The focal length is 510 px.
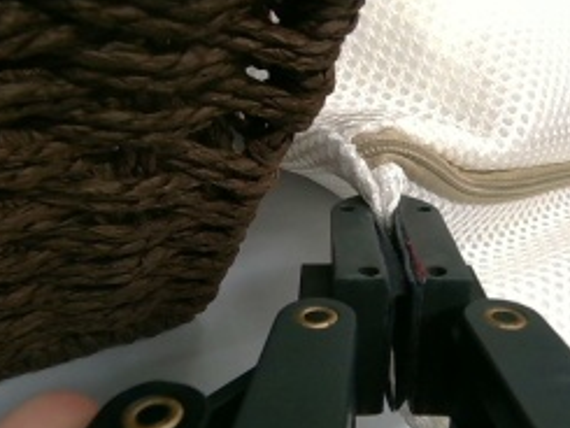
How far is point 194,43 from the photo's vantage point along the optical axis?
7.2cm

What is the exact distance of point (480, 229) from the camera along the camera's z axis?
0.510ft

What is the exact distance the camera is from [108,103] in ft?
0.24

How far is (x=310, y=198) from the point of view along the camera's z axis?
0.642 ft

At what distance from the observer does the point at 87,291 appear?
10.8 centimetres

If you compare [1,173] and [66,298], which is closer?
[1,173]

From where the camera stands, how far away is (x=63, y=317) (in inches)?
4.44

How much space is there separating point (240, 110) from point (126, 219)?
0.03 metres

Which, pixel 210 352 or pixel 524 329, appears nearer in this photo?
pixel 524 329

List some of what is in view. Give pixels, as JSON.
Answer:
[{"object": "bag", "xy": [536, 63]}]

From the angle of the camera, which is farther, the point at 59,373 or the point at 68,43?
the point at 59,373

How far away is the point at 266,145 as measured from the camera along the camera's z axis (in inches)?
3.72

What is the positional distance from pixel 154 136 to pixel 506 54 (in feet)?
0.39

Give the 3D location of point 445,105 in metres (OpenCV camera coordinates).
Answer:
(0.047, -0.031, 0.143)

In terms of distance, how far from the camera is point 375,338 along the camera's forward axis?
0.253ft

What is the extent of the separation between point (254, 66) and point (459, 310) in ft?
0.16

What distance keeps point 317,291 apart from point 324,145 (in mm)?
44

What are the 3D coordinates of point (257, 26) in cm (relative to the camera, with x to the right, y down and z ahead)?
(-0.4, -2.7, 7.4)
